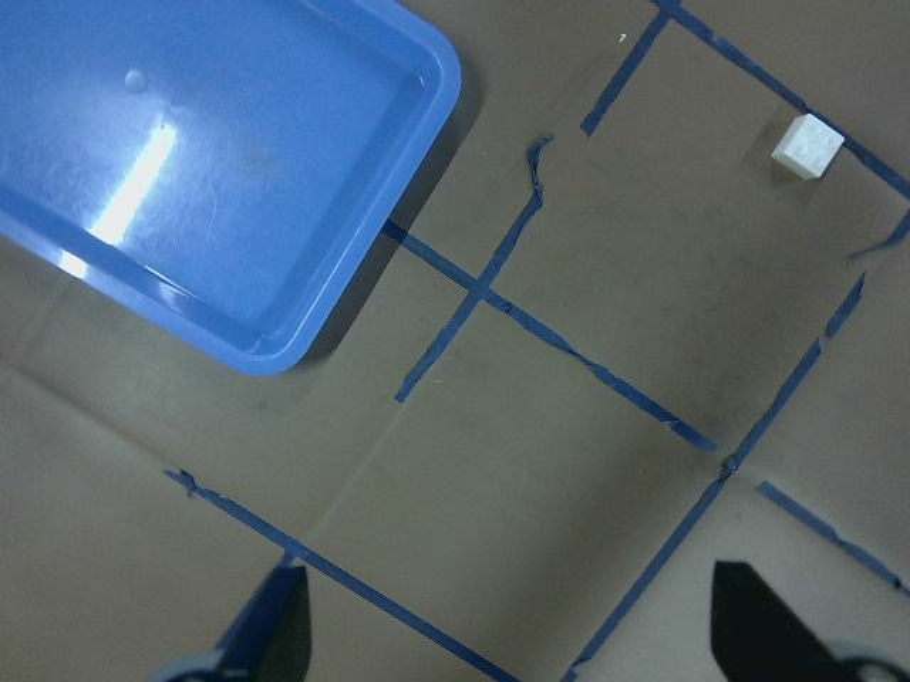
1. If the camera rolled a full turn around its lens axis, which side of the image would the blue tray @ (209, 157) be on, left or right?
left
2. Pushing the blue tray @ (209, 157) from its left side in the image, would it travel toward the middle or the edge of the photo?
the middle
